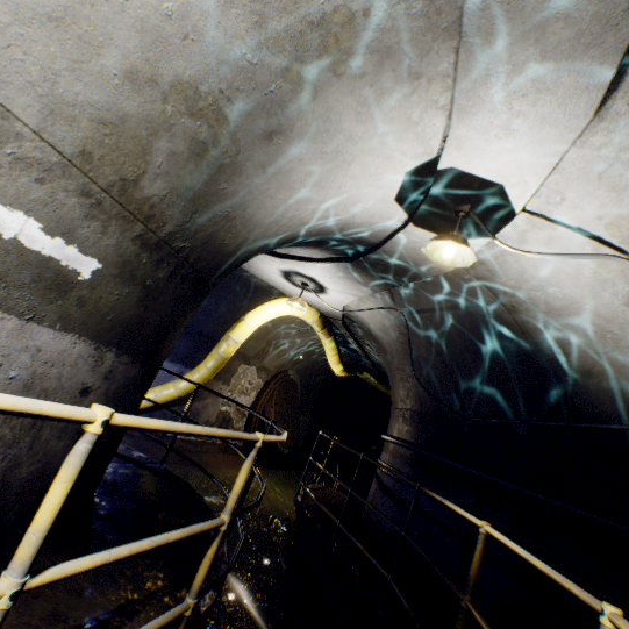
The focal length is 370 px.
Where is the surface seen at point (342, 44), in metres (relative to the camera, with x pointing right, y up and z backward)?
(0.17, 1.68, -2.32)

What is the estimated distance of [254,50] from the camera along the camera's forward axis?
2226mm

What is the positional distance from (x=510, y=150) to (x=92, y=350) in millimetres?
3371

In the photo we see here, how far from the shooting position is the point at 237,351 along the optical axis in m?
10.1

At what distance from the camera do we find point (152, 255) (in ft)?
9.22

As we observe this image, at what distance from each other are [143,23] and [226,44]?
0.45m

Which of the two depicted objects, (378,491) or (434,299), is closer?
(434,299)

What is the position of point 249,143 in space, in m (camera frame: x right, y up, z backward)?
(-0.49, 1.27, -2.74)

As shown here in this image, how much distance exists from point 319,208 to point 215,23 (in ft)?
6.32

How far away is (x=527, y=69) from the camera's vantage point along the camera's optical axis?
7.19 feet

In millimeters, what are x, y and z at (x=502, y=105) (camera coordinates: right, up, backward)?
(1219, 1359, -2449)

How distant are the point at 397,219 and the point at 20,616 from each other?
4.29 metres

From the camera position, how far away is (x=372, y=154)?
3186 mm

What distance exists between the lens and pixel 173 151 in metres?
2.47

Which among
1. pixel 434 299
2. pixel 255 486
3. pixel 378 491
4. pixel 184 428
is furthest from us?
pixel 255 486

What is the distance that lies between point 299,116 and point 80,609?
11.2ft

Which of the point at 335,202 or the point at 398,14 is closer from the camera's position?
the point at 398,14

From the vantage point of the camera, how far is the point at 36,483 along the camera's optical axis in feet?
8.41

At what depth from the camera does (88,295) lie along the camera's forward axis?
8.15ft

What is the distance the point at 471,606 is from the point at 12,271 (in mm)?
3560

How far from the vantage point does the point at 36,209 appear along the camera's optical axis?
6.63 feet

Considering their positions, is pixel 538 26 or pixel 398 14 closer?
pixel 538 26

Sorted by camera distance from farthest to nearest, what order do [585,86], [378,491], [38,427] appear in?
1. [378,491]
2. [38,427]
3. [585,86]
